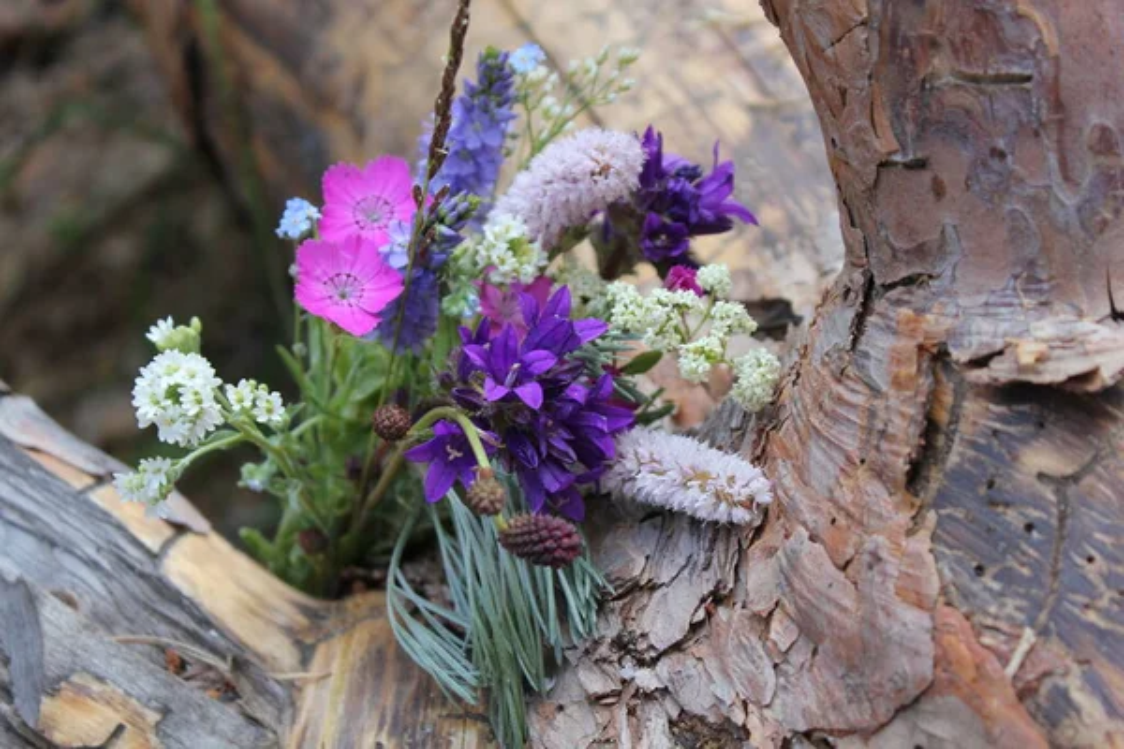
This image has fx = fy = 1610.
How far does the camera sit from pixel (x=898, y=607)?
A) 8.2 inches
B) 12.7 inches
B
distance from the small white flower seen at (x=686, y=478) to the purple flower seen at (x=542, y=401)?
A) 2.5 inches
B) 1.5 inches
B
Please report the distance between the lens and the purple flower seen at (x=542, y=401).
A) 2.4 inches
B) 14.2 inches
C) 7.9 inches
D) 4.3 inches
B
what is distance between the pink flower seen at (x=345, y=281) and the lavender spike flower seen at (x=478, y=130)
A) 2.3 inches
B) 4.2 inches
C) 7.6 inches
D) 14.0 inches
A
